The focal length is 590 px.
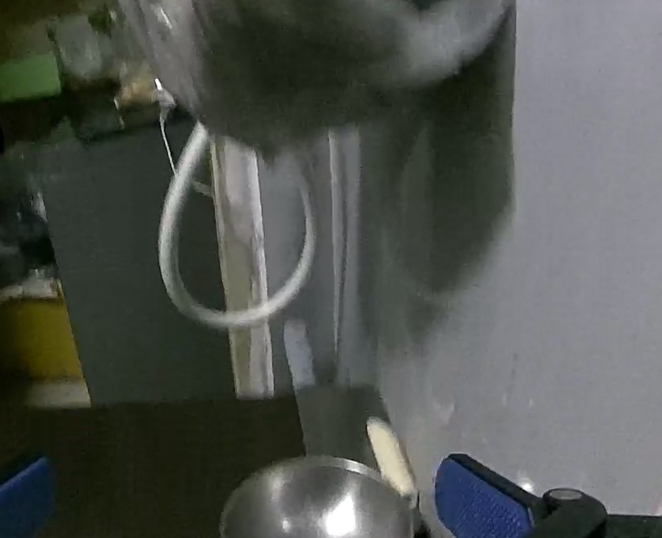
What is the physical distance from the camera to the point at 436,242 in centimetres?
36.1

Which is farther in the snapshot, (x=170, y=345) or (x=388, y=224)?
(x=170, y=345)

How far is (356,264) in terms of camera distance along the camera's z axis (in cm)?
63.5

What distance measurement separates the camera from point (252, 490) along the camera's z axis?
0.386 m

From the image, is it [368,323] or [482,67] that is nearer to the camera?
[482,67]

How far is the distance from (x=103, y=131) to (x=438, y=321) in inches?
36.63

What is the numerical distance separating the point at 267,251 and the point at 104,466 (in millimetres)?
371

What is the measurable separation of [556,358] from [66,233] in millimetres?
1068

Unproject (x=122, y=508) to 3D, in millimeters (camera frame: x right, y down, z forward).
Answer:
(-162, 190, 427)

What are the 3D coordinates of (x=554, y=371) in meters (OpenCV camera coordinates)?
(0.088, 0.038, 0.219)

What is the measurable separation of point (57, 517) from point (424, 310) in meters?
0.325

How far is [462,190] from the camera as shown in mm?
307

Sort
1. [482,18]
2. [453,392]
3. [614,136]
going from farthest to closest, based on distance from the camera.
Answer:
[453,392] → [482,18] → [614,136]

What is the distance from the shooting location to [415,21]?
206mm

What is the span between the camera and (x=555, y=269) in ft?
0.706

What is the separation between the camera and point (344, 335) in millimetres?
711

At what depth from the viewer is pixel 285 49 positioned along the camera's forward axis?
241mm

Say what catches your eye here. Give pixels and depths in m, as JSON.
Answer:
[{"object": "small steel bowl", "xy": [318, 533], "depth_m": 0.380}, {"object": "dark table", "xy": [116, 464], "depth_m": 0.472}]
